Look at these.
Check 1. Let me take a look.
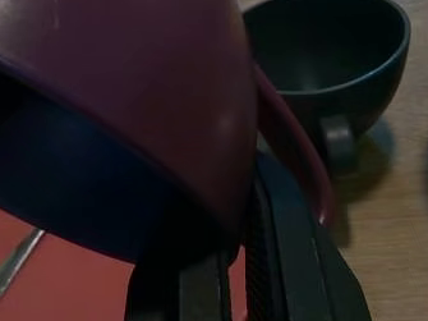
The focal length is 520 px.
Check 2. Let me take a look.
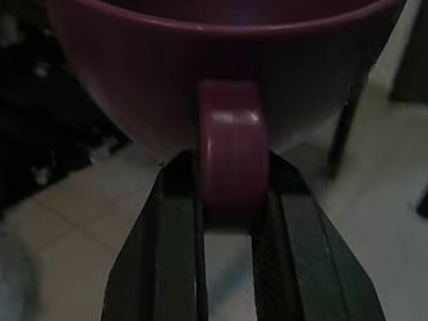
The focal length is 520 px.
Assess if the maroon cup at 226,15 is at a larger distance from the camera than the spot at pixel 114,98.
Yes.

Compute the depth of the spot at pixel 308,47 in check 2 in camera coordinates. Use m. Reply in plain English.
From the lens, the spot at pixel 308,47 in check 2 is about 0.098 m away.

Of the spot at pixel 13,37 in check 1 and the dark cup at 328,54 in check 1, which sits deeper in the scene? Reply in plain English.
In terms of distance to the camera, between the spot at pixel 13,37 in check 1 and the dark cup at 328,54 in check 1 the larger belongs to the dark cup at 328,54 in check 1.

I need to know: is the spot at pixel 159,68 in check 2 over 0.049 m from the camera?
Yes.

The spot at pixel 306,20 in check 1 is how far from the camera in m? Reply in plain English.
The depth of the spot at pixel 306,20 in check 1 is 0.300 m.

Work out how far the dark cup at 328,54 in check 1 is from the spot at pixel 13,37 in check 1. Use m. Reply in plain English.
Straight-line distance, the dark cup at 328,54 in check 1 to the spot at pixel 13,37 in check 1: 0.256 m.

